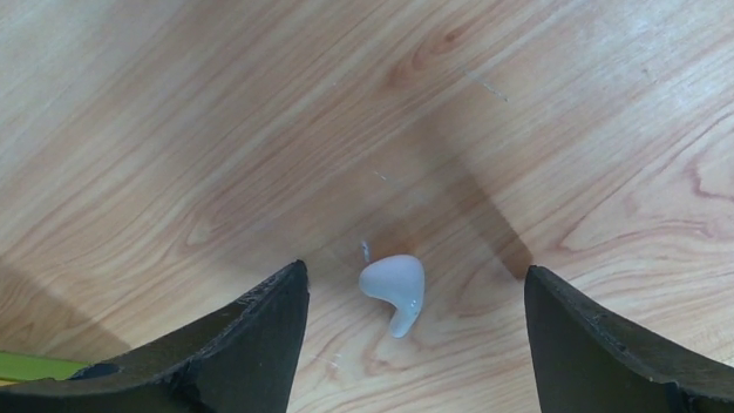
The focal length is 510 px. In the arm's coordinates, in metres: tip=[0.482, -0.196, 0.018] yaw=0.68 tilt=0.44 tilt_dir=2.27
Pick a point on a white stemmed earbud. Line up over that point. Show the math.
White stemmed earbud: at (392, 278)
Spot straight below the gripper: (415, 275)
Offset right in the image ~ -0.007 m
Offset up in the image ~ 0.001 m
Image right, in the arm's axes = (cos(yaw), sin(yaw)) = (cos(0.68), sin(0.68)) = (0.778, 0.629)
Image up, in the arm's axes = (-sin(yaw), cos(yaw)) = (-0.629, 0.778)
Move = offset right * image right + offset up * image up = -0.007 * (0.778, 0.629) + 0.001 * (-0.629, 0.778) = (-0.006, -0.004) m
Goal = tip + move = (0.482, -0.196) + (-0.006, -0.004) = (0.476, -0.200) m
Distance to move = sqrt((-0.006)**2 + (-0.004)**2) = 0.007 m
Lined up before moving (within 0.02 m)? 0.007 < 0.02, so yes
